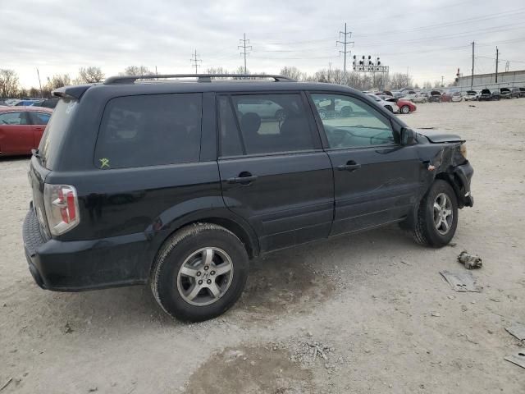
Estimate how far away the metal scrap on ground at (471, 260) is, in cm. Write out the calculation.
Edges: (457, 256), (482, 266)
Physical span ≈ 27.6 cm
Apparent span = √((482 − 457)² + (266 − 256)²) = 27 px
Focal length ≈ 400 px
Distance = focal length × physical span / apparent span = 400 × 27.6 / 27 = 408.9 cm
